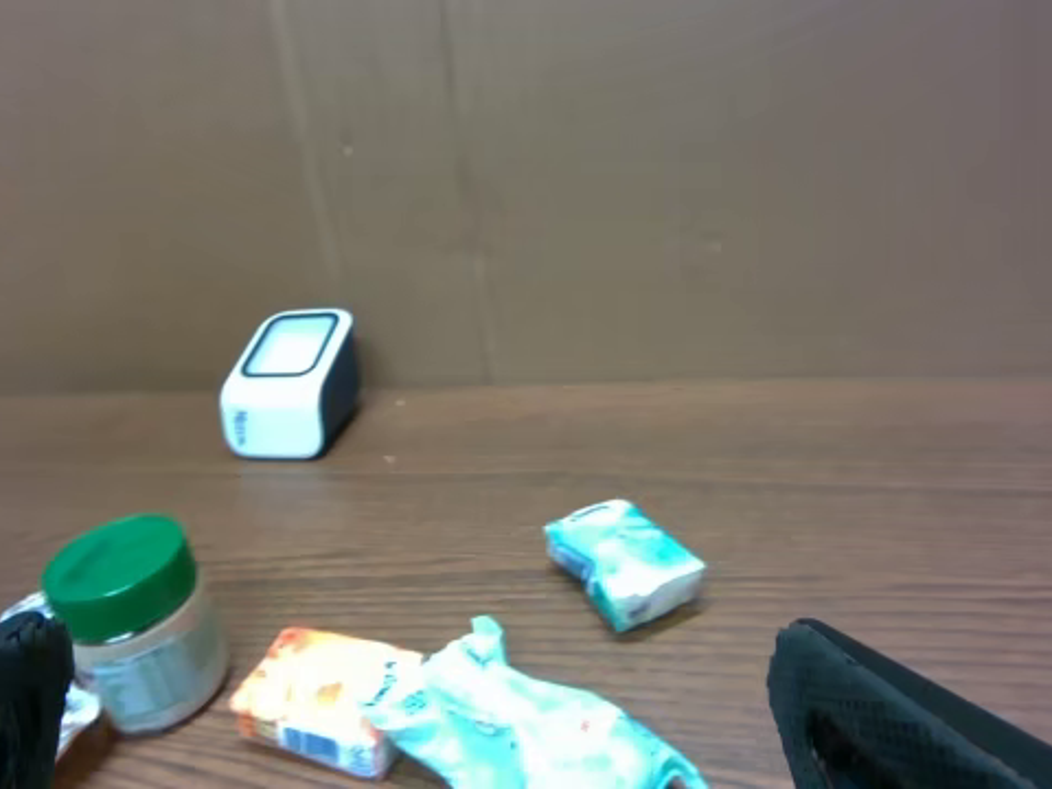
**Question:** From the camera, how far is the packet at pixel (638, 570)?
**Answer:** about 34.7 centimeters

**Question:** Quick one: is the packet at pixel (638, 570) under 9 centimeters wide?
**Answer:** yes

